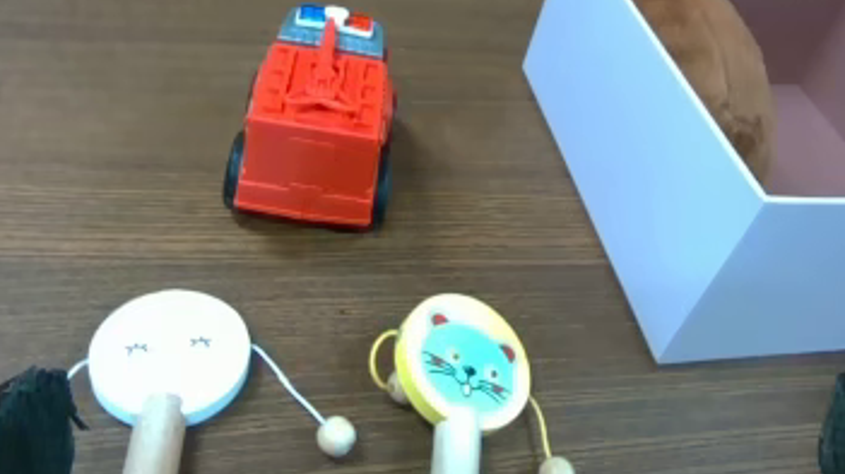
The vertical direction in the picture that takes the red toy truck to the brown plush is up.
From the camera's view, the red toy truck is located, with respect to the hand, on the left.
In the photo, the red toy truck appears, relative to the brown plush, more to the left.
